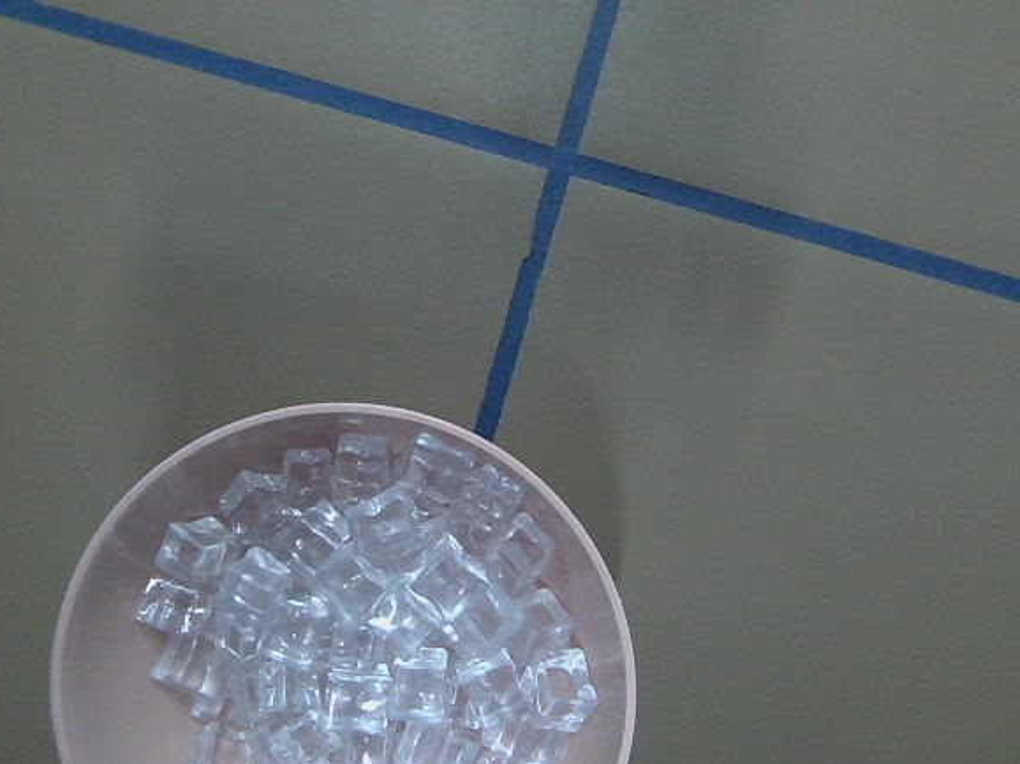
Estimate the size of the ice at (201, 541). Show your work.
Real size ≈ 2.7 cm
Edges: (182, 581), (213, 518)
Size in the image = √((213 - 182)² + (581 - 518)²) = 70 px
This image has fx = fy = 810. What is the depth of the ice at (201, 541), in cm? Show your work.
Distance from the camera = focal length × real size / size in the image = 810 × 2.7 / 70 = 31.2 cm
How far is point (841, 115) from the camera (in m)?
0.364
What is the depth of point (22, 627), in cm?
37.9
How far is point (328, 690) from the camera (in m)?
0.322
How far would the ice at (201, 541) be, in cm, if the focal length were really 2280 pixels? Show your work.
Distance from the camera = focal length × real size / size in the image = 2280 × 2.7 / 70 = 87.9 cm
